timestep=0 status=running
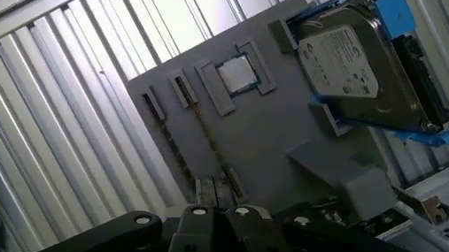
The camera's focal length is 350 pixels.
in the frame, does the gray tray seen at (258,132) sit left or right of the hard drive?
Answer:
left
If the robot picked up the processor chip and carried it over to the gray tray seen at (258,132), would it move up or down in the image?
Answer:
down
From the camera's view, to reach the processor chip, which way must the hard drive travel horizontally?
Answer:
left
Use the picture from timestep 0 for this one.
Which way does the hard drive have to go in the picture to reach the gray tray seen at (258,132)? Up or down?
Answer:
down
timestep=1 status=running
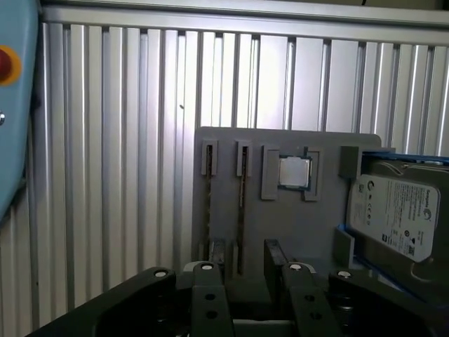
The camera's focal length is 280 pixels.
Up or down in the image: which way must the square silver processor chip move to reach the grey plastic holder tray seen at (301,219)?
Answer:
down
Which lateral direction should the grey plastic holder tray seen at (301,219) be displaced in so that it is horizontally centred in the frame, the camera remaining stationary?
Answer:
left
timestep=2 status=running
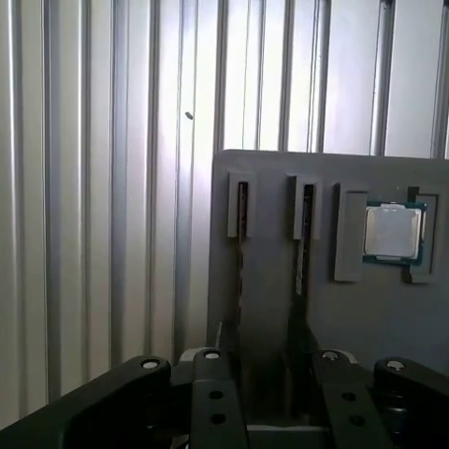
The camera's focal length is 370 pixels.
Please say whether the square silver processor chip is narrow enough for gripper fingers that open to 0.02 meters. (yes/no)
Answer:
no
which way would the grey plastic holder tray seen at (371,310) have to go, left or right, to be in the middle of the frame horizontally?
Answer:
left
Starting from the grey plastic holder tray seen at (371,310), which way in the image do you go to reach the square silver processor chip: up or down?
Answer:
up
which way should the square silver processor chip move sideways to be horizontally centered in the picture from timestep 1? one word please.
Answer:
left
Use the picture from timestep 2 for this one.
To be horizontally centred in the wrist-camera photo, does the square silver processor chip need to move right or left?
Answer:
left
